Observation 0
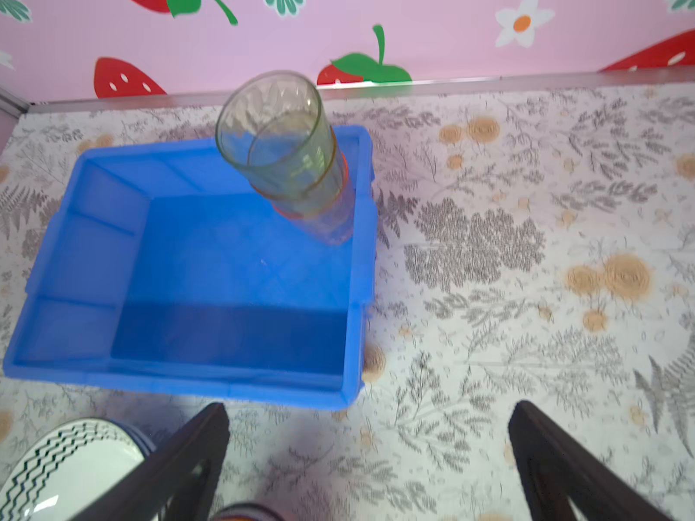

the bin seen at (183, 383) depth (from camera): 10.4 inches.
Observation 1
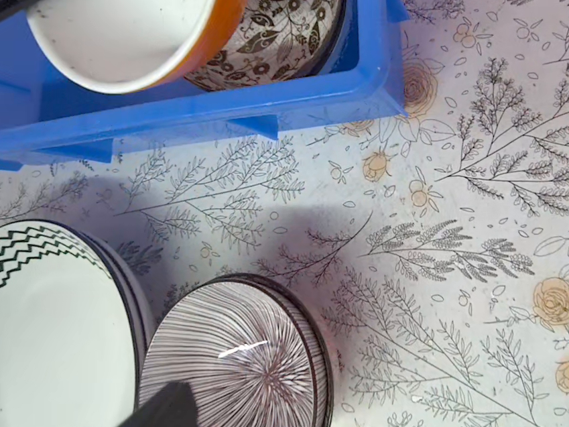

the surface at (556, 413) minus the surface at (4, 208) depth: -9.6 inches.
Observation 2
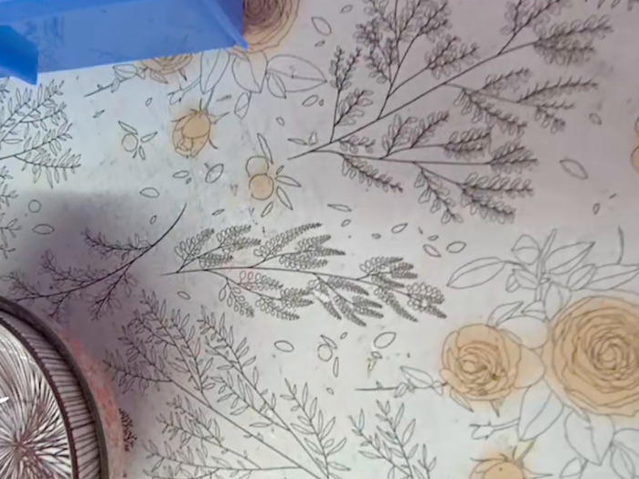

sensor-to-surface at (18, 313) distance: 8.2 inches.
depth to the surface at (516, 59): 9.4 inches.
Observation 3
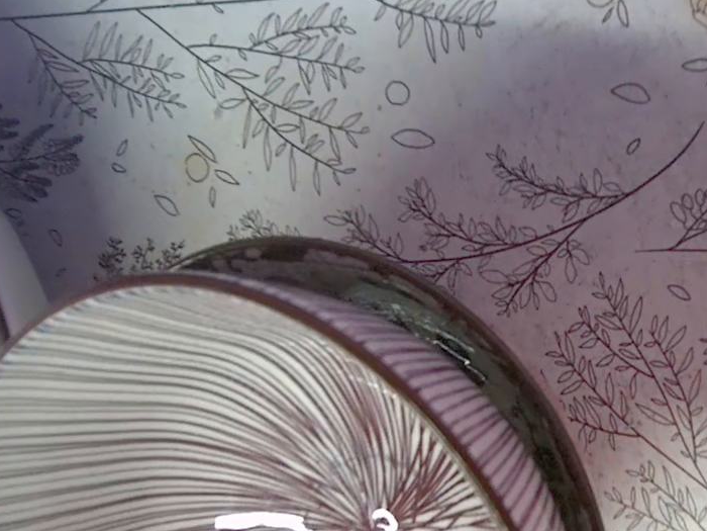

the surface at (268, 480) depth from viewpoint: 6.0 inches.
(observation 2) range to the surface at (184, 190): 10.2 inches.
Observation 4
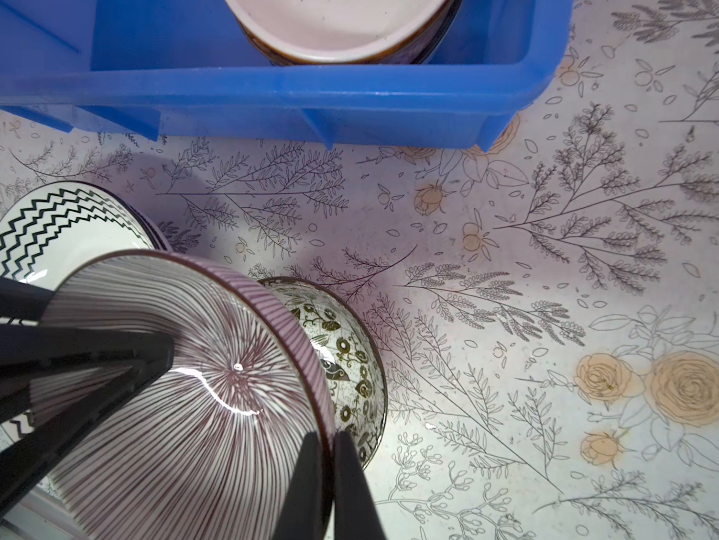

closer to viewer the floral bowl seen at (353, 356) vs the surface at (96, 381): The surface at (96, 381).
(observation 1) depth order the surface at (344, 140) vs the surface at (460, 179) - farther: The surface at (344, 140).
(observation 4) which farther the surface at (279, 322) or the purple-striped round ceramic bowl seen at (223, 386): The purple-striped round ceramic bowl seen at (223, 386).
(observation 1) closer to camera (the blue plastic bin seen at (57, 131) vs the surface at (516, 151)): The surface at (516, 151).
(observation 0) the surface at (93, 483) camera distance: 13.9 inches.
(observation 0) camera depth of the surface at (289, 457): 12.6 inches.
